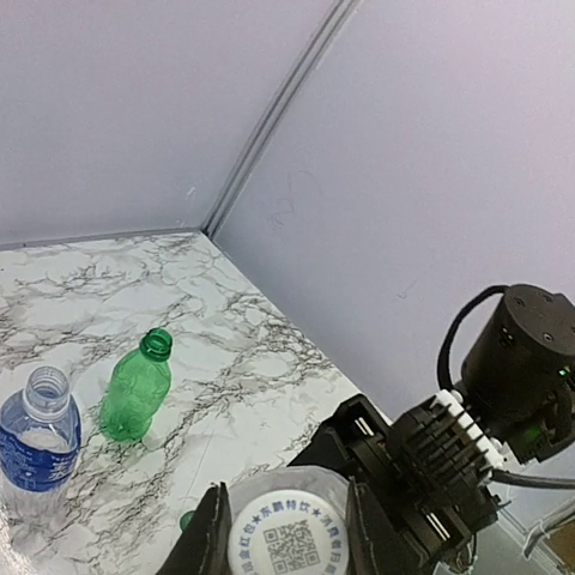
Question: Figure out whether the shiny blue label near (34,470) lies left or right of the hand.
Answer: Relative to the end effector, the shiny blue label near (34,470) falls on the left.

Question: How far must I translate sideways so my jaws align with the green bottle near (140,380)? Answer in mm. No need to be exact.
Answer: Centering the tool tip on the green bottle near (140,380) calls for a sideways translation of 142mm left.

Question: With respect to the gripper, is the green cap near (156,344) located on the left or on the right?
Answer: With the gripper as reference, the green cap near (156,344) sits to the left.

